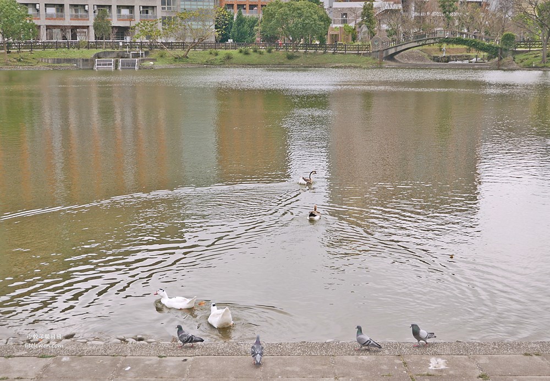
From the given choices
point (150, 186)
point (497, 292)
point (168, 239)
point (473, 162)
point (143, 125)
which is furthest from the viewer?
point (143, 125)

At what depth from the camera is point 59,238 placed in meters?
14.1

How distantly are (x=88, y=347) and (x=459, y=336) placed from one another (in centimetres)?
571

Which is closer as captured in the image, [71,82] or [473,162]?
[473,162]

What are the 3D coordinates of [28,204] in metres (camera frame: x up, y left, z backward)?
(-0.38, 6.52, -16.55)

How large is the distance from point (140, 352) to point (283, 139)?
18302 millimetres

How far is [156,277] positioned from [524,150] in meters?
17.0

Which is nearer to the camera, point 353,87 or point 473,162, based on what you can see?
point 473,162

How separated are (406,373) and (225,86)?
148 feet

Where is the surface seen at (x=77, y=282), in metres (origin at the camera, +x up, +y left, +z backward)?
(-1.74, 3.75, -11.84)

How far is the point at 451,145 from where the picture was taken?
80.9 feet

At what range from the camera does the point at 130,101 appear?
39.8 metres

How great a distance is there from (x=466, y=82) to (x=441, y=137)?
1279 inches

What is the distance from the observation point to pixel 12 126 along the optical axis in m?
29.2

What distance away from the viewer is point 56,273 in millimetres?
12242

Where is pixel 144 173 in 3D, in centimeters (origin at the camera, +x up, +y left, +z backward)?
(54, 416, -1995)

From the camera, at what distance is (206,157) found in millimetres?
22297

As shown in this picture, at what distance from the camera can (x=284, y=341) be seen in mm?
9750

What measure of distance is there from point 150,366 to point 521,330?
6.00 metres

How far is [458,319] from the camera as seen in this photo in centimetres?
1056

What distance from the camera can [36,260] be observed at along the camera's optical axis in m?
12.9

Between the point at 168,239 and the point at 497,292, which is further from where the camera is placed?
the point at 168,239

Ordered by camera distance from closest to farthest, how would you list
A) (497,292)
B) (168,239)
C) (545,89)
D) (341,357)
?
(341,357)
(497,292)
(168,239)
(545,89)
